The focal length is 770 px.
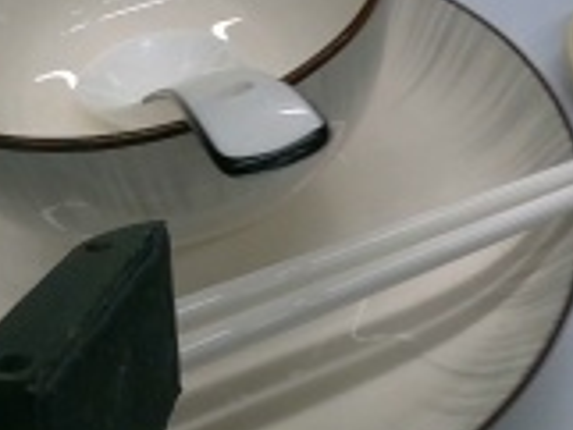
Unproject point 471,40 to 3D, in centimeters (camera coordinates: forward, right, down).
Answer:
(21.2, 5.2, -4.9)

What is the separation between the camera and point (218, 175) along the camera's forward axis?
0.470ft

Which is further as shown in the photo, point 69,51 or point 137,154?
point 69,51

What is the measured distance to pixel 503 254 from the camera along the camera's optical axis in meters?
0.184

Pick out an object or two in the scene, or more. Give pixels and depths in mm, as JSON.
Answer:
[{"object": "white ceramic spoon", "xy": [201, 104], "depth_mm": 121}]

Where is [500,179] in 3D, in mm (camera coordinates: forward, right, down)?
(198, 56, -9)

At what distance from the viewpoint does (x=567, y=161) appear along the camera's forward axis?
179 mm

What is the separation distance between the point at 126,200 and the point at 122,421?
0.070 meters

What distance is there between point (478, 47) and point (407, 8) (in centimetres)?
2.7

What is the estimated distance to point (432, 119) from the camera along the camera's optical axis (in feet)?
0.712

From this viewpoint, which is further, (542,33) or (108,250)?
(542,33)

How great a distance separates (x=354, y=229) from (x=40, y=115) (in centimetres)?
8.4

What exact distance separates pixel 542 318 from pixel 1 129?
5.18 inches

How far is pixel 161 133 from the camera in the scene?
0.440ft

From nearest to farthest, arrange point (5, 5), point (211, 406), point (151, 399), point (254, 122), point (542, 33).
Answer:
point (151, 399), point (254, 122), point (211, 406), point (5, 5), point (542, 33)

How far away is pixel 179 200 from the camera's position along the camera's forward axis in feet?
0.486

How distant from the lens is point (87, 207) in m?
0.148

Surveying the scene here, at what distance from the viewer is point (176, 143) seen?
5.33 inches
